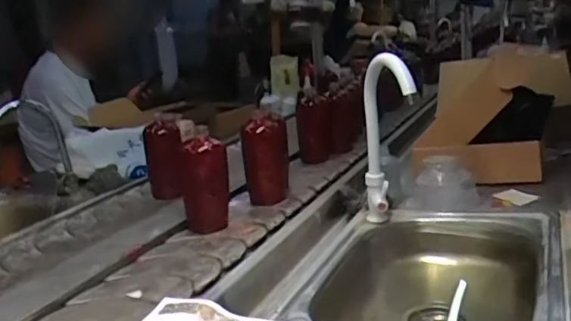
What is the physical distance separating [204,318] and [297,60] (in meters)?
1.890

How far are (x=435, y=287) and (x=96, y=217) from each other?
0.718m

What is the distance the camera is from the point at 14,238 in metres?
1.082

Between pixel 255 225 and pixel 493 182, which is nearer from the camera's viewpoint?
pixel 255 225

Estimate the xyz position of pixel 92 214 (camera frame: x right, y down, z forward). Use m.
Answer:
(-0.427, 0.119, 1.219)

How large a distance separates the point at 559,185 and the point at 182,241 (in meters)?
0.732

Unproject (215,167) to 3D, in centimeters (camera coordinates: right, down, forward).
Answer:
(-13.1, 1.3, 103.2)

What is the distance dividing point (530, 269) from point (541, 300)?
21.2 cm

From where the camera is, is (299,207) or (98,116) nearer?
(299,207)

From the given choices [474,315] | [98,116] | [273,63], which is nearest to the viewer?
[474,315]

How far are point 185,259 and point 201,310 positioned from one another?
219 millimetres

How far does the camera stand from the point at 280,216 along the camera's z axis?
1.049m

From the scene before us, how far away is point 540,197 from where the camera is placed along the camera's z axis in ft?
3.440

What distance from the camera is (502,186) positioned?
1146 mm

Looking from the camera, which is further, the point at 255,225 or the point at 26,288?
the point at 255,225

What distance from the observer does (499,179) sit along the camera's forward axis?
1145 mm

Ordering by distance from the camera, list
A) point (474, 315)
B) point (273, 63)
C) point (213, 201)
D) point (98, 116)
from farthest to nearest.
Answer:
point (273, 63) > point (98, 116) > point (213, 201) > point (474, 315)

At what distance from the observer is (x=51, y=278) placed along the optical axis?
0.869 metres

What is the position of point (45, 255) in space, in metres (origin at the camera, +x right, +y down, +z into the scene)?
(-0.447, 0.177, 1.030)

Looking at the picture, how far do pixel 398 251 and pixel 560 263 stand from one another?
1.159 ft

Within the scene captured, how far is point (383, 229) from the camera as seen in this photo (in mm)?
1049

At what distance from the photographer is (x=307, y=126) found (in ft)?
5.027

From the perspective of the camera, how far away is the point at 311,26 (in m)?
2.809
